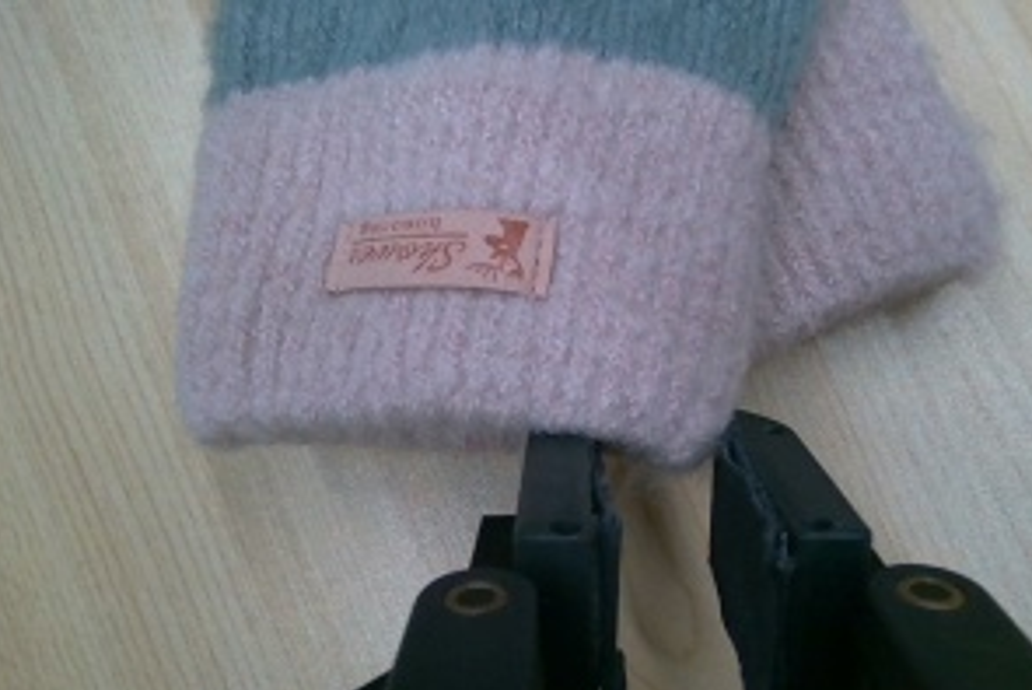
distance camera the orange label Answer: 3.9 inches
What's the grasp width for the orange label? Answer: 0.4 inches
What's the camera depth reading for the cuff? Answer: 3.8 inches
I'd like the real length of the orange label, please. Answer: 1.2 inches
